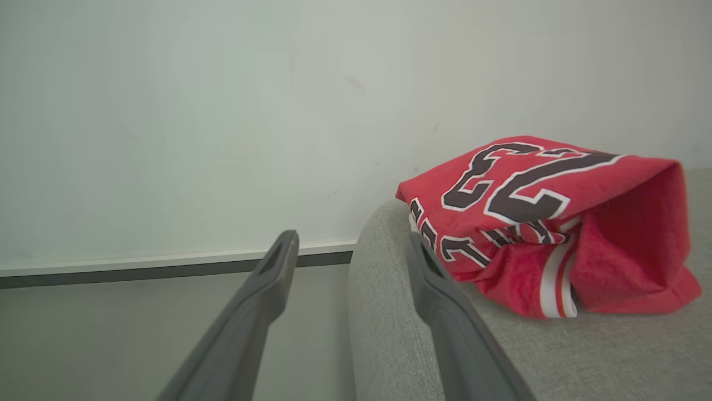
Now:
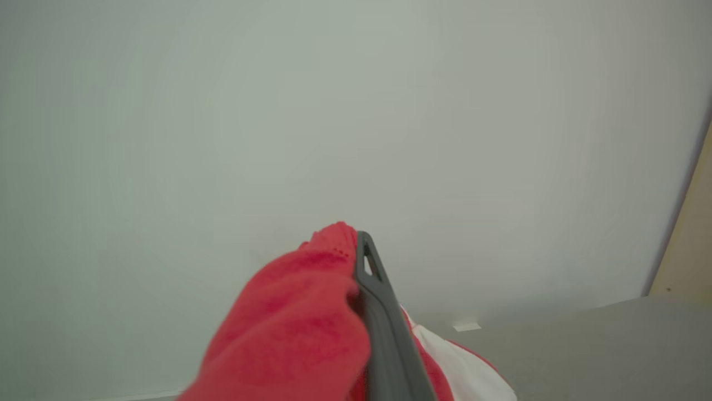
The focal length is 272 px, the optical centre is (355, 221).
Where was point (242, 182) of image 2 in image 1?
out of view
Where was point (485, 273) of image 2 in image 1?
[602, 108]
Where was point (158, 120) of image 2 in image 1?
out of view
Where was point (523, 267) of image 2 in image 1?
[648, 103]
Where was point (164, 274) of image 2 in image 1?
[211, 96]
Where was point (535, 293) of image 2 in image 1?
[650, 142]
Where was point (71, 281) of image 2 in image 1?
[101, 108]
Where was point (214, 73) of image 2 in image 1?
out of view
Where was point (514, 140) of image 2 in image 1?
out of view
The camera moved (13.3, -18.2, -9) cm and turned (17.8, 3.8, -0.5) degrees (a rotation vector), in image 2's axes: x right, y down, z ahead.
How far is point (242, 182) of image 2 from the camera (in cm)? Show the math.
In image 1: out of view, so can't triangulate
Estimated depth ≈ 54.8 cm
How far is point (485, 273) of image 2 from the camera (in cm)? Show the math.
In image 1: (602, 108)
Lens distortion: too large to triangulate
Estimated depth ≈ 70.5 cm
